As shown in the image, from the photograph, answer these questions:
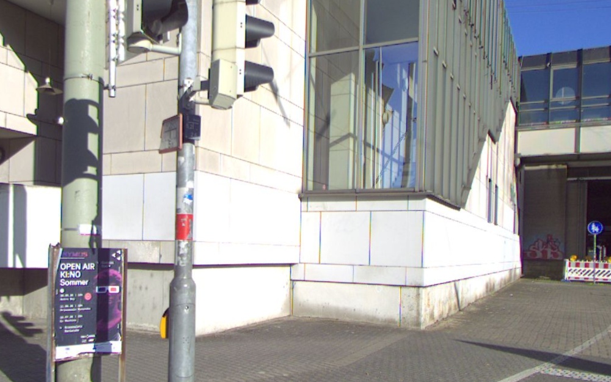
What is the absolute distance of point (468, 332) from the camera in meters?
10.4

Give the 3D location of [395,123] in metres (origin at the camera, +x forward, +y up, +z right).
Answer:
(18.78, 1.89, 2.56)

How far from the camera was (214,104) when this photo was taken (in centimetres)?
342

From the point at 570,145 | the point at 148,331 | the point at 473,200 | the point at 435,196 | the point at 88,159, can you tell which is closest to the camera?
the point at 88,159

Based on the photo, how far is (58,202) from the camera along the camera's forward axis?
9.07 meters

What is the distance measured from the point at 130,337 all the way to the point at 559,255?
3142 centimetres

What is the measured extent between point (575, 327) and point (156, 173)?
8459mm

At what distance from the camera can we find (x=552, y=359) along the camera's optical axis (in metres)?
8.50

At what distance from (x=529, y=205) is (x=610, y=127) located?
8568 millimetres

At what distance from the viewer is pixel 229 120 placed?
9411 mm

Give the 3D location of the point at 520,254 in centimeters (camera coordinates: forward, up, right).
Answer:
(3207, -313, 1058)

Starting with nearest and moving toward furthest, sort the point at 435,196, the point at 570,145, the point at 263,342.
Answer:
the point at 263,342
the point at 435,196
the point at 570,145

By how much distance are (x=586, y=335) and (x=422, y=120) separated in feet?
15.1

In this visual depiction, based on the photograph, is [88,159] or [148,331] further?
[148,331]

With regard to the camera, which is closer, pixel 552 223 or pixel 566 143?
pixel 566 143

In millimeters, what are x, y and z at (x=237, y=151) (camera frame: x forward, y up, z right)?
(9644, 597, -1086)

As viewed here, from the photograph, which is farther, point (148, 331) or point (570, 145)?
point (570, 145)

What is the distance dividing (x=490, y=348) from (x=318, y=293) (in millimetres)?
3612

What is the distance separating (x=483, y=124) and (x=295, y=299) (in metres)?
8.82

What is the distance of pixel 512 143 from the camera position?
26.3 meters

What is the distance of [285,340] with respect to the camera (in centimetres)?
834

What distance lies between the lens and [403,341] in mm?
8878

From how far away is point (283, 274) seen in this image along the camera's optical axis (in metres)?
11.6
